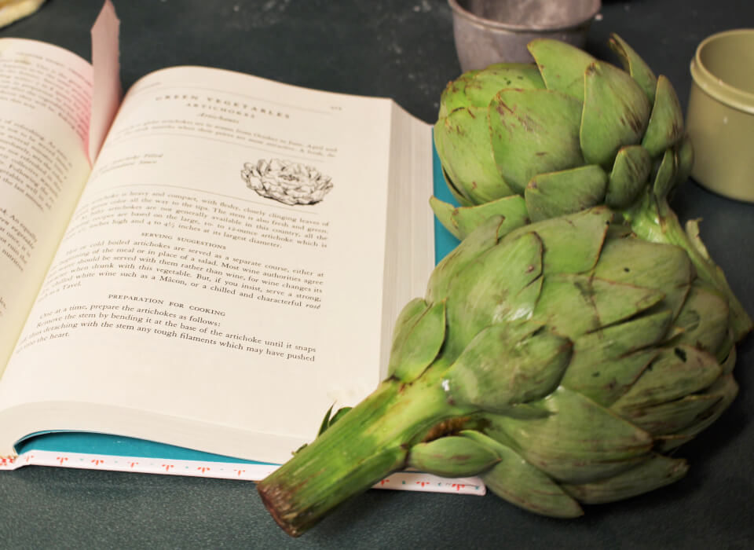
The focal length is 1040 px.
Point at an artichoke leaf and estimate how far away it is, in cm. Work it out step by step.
Position in the image: (573, 439)
Edges: (485, 428), (650, 449)
Apparent size = √((650 − 485)² + (449 − 428)²) = 166 px
Actual size ≈ 6.0 cm
Distance = focal length × actual size / apparent size = 1040 × 6.0 / 166 = 37.6 cm
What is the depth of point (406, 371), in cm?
40.2
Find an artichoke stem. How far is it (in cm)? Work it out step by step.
Position in the image: (353, 453)
Edges: (271, 513), (441, 387)
Apparent size = √((441 − 271)² + (513 − 387)²) = 212 px
Actual size ≈ 7.9 cm
Distance = focal length × actual size / apparent size = 1040 × 7.9 / 212 = 38.8 cm
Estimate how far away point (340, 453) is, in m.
0.391
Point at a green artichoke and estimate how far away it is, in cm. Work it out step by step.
Position in the image: (532, 375)
Edges: (261, 481), (725, 300)
Apparent size = √((725 − 261)² + (481 − 300)²) = 498 px
Actual size ≈ 18.4 cm
Distance = focal length × actual size / apparent size = 1040 × 18.4 / 498 = 38.4 cm
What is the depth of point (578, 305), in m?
0.375
